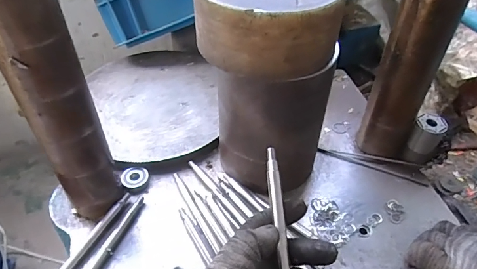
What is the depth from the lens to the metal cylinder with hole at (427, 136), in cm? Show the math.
Edge pixels: (435, 115), (421, 154)
True size across the view ≈ 5.6 cm
Size in the image = √((435 - 421)² + (154 - 115)²) = 41 px
Focal length ≈ 380 px
Distance = focal length · true size / size in the image = 380 · 5.6 / 41 = 51.9 cm
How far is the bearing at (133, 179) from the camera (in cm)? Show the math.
Edge pixels: (120, 180), (149, 180)
True size across the view ≈ 3.9 cm
Size in the image = 149 - 120 = 29 px
Distance = focal length · true size / size in the image = 380 · 3.9 / 29 = 51.1 cm
